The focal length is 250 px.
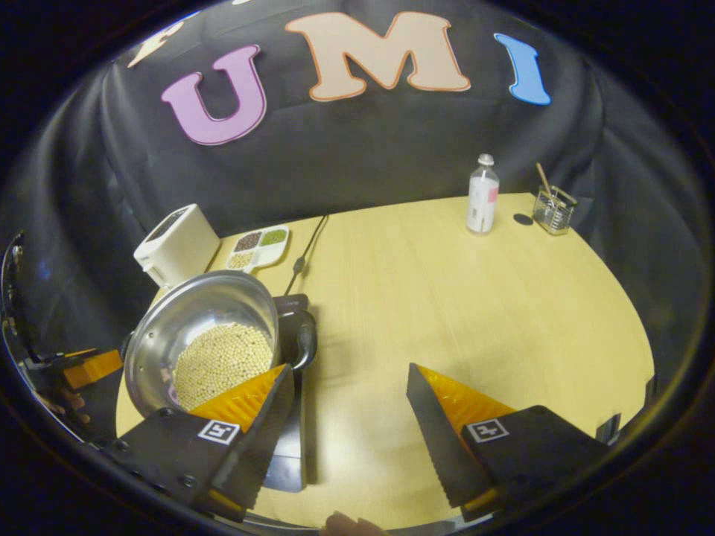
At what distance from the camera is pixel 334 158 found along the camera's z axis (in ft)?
1.657

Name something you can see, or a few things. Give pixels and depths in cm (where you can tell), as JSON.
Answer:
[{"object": "small bottle", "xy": [482, 194], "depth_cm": 40.3}, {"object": "cooktop", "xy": [287, 461]}, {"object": "pot", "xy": [194, 308], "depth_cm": 30.8}, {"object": "glass holder", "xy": [553, 208]}]

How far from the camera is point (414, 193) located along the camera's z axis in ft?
1.966

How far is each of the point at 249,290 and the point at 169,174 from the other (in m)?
0.497

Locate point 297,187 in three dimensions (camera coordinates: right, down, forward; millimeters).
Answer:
(-150, -232, 558)

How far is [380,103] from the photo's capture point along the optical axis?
394 millimetres

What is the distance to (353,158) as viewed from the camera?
0.510 m

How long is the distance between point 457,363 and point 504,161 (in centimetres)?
60.0

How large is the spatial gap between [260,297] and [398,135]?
18.79 inches

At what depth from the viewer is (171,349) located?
270 millimetres

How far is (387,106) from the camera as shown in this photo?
402mm

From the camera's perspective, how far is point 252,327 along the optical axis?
0.977 ft

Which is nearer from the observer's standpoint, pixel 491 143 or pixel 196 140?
pixel 196 140

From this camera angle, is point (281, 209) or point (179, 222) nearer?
point (179, 222)

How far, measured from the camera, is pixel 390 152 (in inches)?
19.75

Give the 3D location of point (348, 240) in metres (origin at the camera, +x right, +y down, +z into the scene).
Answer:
(-0.019, -0.072, 0.536)

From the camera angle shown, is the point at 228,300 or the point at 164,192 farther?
the point at 164,192

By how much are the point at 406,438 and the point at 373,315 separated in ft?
0.735
